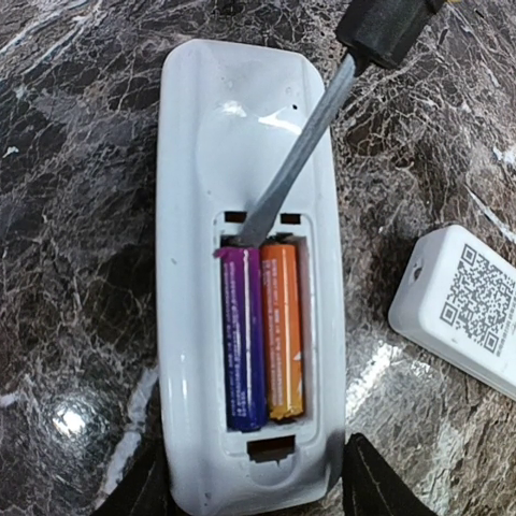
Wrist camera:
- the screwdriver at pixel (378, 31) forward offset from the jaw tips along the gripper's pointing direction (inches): 0.4
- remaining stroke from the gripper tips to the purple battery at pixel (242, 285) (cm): 1.1
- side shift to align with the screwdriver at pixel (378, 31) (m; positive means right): 0.022
